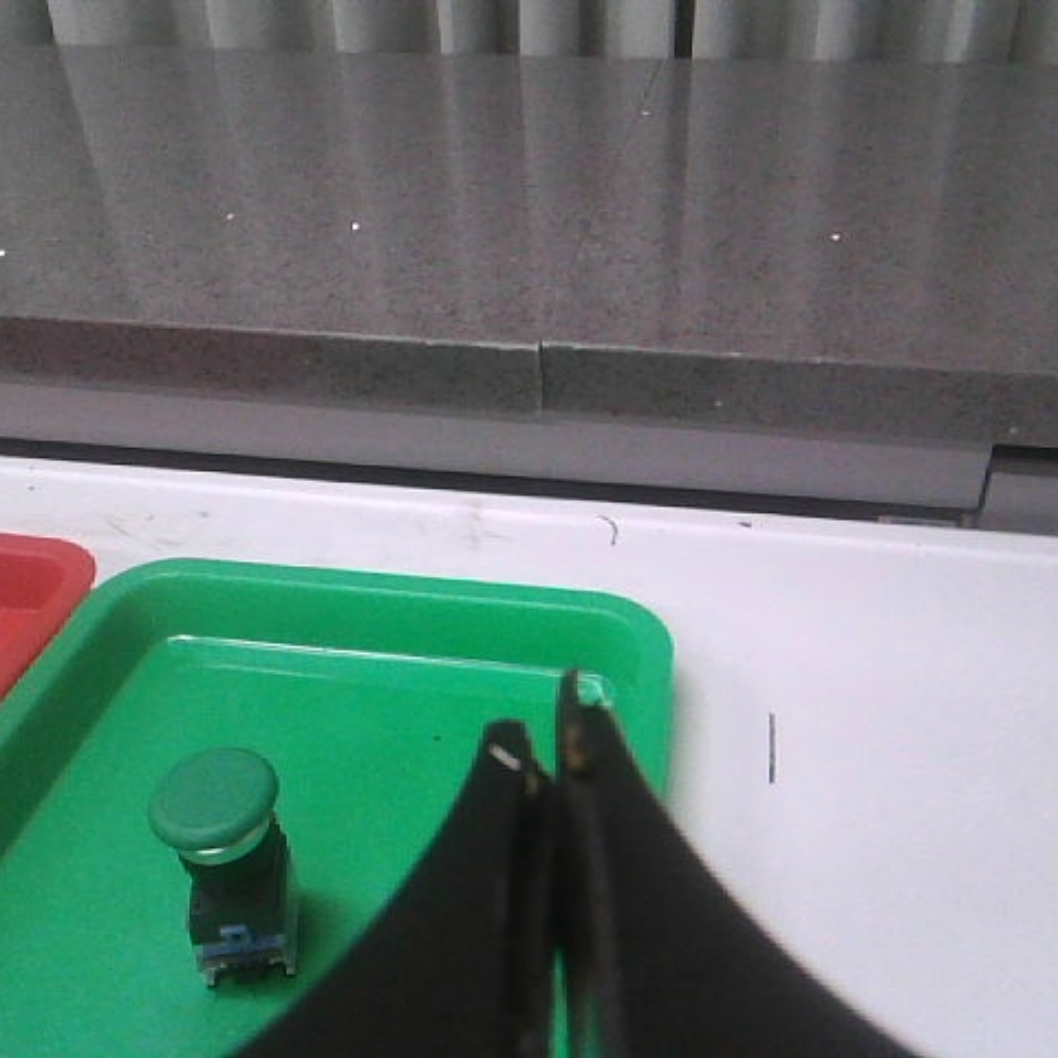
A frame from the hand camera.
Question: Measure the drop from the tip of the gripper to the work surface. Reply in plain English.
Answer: The drop is 24.1 cm.

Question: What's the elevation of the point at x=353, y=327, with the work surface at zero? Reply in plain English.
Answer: Its height is 9.5 cm.

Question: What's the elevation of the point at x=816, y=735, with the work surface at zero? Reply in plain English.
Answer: It's 0.0 cm up.

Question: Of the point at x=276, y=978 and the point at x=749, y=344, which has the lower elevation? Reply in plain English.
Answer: The point at x=276, y=978 is lower.

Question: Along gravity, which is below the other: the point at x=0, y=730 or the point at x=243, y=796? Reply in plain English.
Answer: It's the point at x=0, y=730.

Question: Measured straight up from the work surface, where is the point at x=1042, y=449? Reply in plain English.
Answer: It's 4.6 cm up.

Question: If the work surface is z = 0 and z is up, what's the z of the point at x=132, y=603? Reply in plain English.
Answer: It's 2.5 cm up.

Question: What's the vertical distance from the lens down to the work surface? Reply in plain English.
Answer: The camera is at 33.3 cm.

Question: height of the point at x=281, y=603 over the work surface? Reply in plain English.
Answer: Its height is 2.2 cm.

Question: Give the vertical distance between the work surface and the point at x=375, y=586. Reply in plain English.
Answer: Its height is 3.2 cm.

